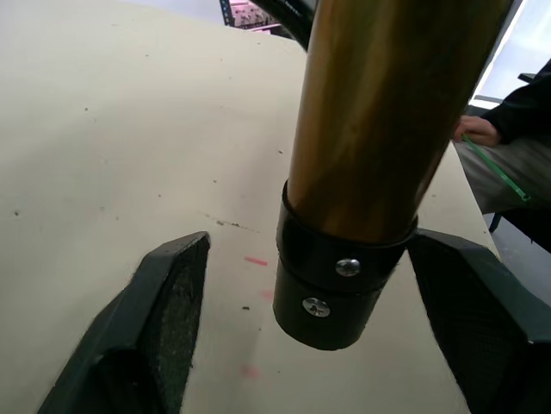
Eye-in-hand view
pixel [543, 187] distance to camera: 89 cm
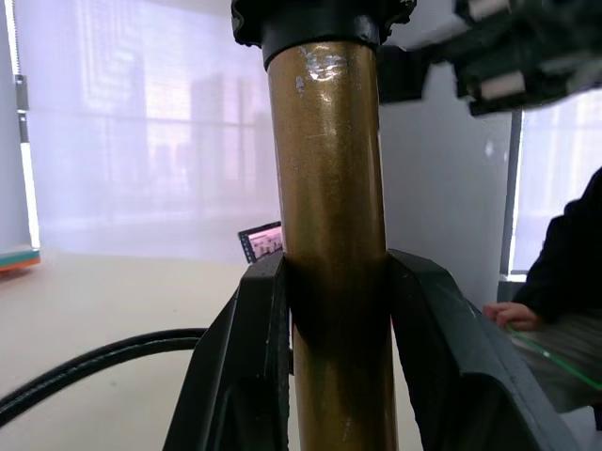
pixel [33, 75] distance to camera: 91 cm
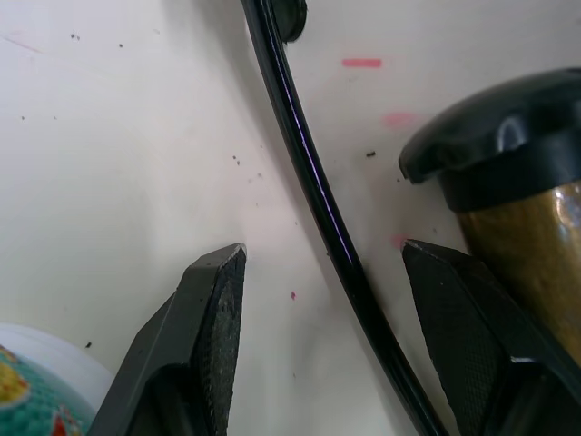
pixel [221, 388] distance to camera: 7 cm
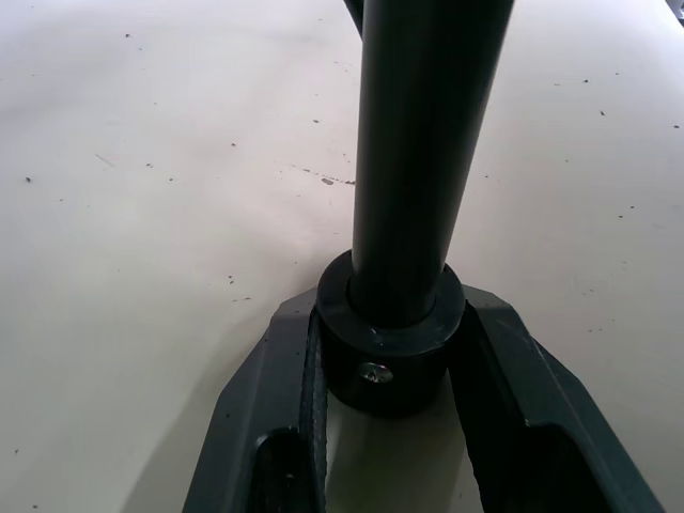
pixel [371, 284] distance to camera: 7 cm
